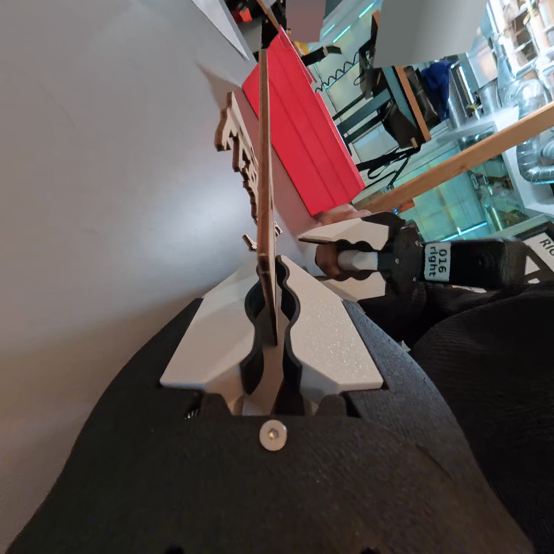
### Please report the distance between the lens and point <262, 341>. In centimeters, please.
approximately 19.5 centimeters

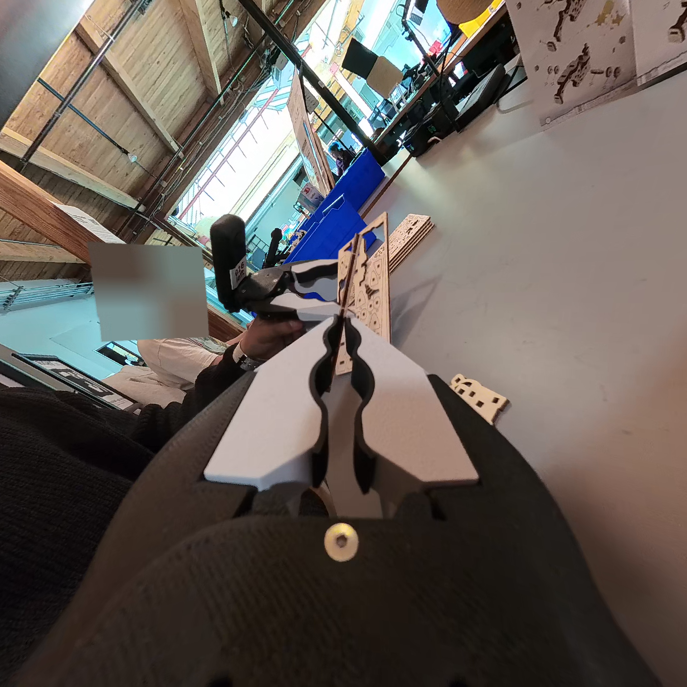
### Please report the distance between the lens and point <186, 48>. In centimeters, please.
approximately 402.0 centimeters

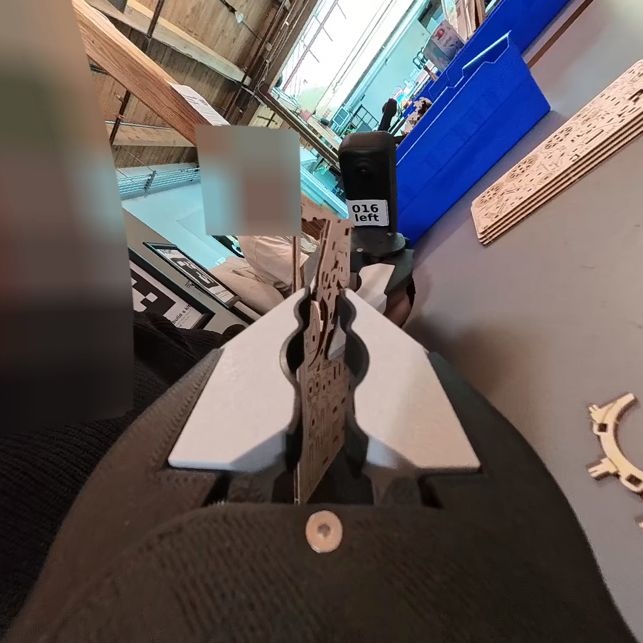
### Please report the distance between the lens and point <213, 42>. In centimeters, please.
approximately 429.0 centimeters

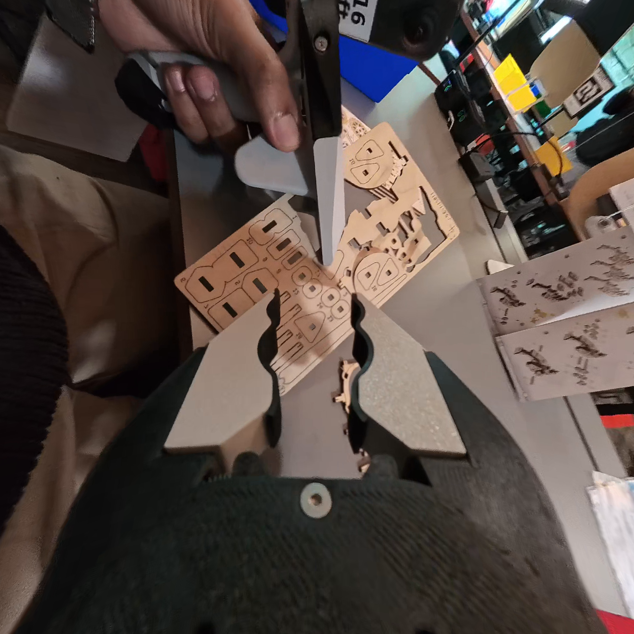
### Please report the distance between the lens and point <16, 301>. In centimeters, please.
approximately 12.6 centimeters

